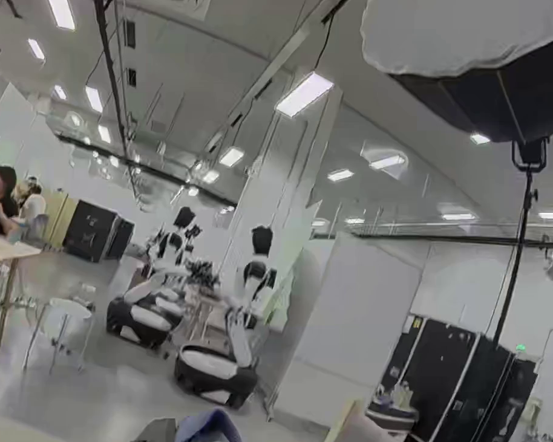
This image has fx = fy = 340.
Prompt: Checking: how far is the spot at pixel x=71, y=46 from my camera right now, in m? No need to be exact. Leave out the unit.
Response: 6.4

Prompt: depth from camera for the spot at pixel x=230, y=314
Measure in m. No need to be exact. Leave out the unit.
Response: 2.8

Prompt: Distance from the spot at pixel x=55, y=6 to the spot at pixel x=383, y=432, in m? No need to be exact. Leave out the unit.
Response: 5.0

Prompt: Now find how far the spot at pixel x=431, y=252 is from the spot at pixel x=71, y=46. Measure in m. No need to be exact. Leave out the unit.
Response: 9.7

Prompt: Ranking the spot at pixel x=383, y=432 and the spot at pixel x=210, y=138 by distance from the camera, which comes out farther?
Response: spot at pixel x=210, y=138

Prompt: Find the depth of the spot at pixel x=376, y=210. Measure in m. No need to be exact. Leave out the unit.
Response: 9.2

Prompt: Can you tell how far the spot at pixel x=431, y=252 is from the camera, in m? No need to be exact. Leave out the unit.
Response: 8.0

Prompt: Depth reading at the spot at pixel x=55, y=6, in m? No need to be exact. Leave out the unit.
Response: 3.2

